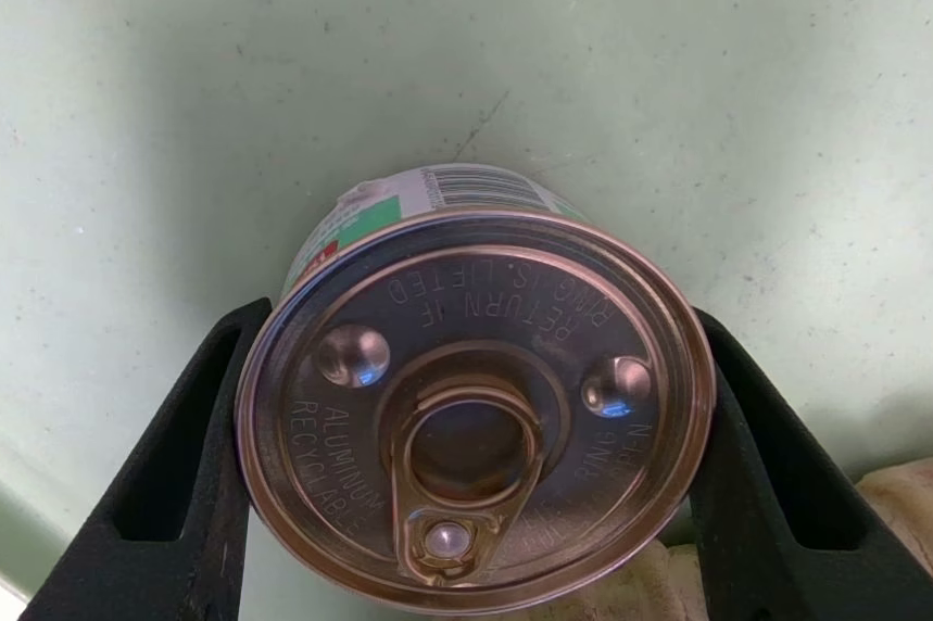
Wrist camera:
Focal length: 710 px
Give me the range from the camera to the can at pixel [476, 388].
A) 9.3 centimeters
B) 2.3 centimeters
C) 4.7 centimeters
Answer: A
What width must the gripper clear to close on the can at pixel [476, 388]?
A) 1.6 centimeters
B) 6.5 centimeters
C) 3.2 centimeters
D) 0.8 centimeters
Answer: B
